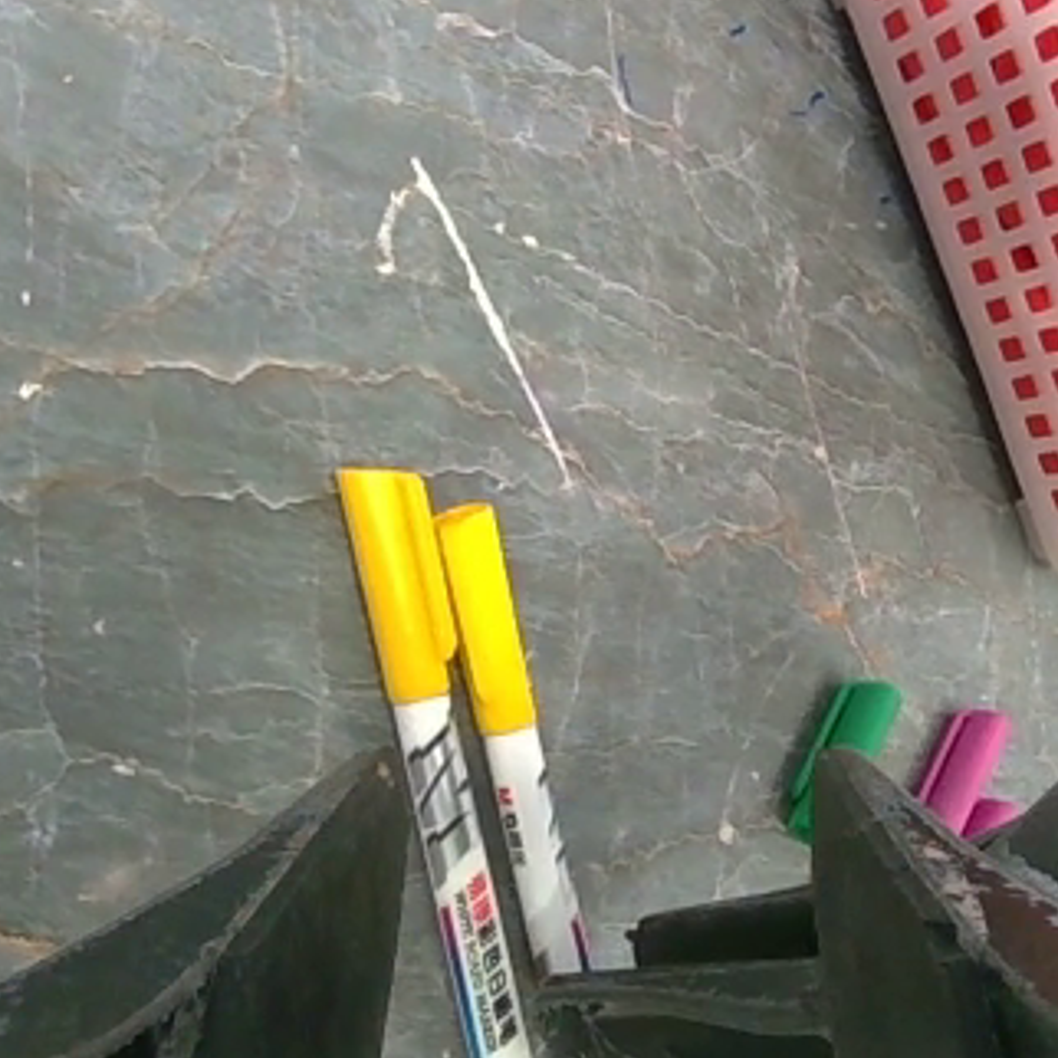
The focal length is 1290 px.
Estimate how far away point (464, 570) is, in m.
0.225
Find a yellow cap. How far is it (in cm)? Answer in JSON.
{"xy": [478, 570], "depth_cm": 22.7}
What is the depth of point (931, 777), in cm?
31.2
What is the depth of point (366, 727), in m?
0.222
